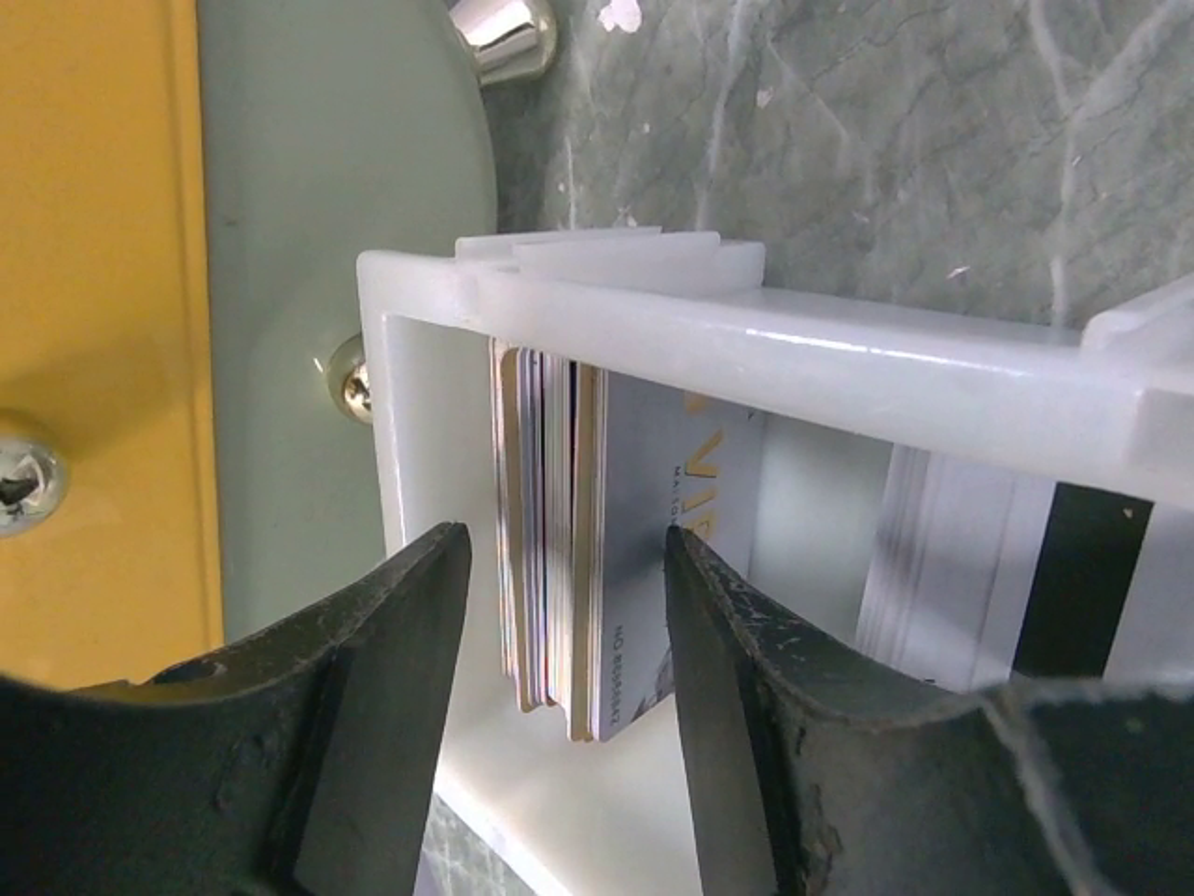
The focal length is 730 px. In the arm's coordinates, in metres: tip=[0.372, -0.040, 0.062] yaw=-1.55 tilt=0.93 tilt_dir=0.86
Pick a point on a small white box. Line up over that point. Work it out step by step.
Small white box: at (747, 336)
Spot straight below the gripper: (601, 545)
Offset right in the picture: about 0.052 m
Offset up in the picture: about 0.051 m
Picture right, in the arm's axes = (cos(yaw), sin(yaw)) = (cos(-1.55), sin(-1.55)) = (0.021, -1.000)
Picture up, in the arm's axes = (-sin(yaw), cos(yaw)) = (1.000, 0.021)
Move = offset right * picture right + offset up * picture up = 0.052 * (0.021, -1.000) + 0.051 * (1.000, 0.021) = (0.052, -0.051) m
Goal = tip + move = (0.372, -0.040) + (0.052, -0.051) = (0.424, -0.091) m
Length of the move = sqrt(0.052^2 + (-0.051)^2) = 0.073 m
Already lined up (within 0.02 m)? 0.073 >= 0.02, so no
